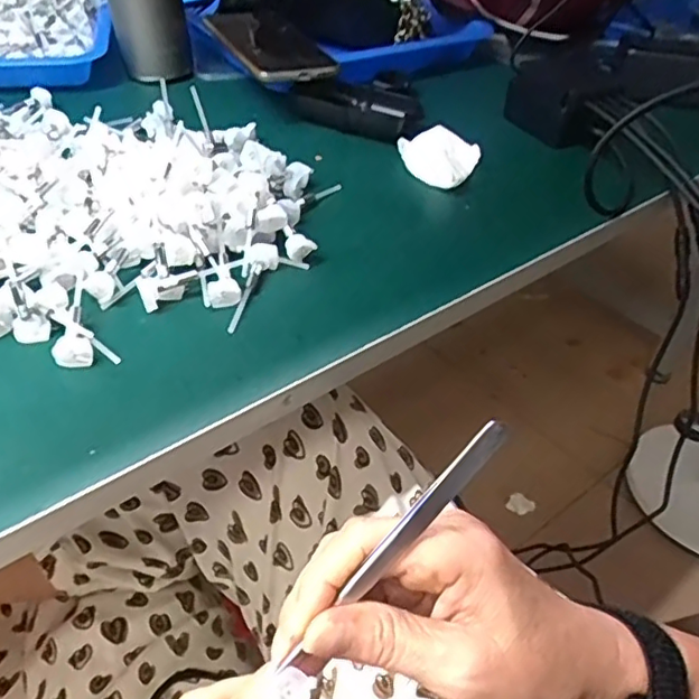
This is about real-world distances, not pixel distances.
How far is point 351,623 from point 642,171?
0.426m

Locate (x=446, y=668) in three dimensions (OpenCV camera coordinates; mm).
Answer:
(34, 113, 234)

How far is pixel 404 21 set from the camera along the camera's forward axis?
0.653 m

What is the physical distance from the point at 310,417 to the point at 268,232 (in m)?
0.128

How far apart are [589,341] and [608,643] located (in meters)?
1.161

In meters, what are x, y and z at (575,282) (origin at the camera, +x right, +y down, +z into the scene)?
(0.464, -0.137, 1.358)

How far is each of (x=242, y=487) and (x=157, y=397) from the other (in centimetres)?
13.4

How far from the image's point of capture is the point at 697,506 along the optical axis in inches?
42.00

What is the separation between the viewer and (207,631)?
1.584 feet

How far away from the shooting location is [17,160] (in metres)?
0.446

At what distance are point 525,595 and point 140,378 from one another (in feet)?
0.709

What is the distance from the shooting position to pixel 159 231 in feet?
1.333

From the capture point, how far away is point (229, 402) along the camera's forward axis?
0.338 m

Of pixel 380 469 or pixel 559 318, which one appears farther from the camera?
pixel 559 318

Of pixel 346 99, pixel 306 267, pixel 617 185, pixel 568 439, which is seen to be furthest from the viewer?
pixel 568 439

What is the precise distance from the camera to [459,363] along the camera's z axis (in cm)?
133.7

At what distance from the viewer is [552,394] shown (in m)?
1.277

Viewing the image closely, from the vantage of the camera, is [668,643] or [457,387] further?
[457,387]

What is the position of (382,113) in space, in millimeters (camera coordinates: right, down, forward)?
(28, -202, 565)

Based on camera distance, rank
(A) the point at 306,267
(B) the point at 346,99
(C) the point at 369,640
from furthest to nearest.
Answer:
(B) the point at 346,99 > (A) the point at 306,267 > (C) the point at 369,640

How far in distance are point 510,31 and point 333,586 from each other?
639 mm

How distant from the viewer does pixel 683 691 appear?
0.875 ft

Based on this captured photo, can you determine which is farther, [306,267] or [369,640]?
[306,267]
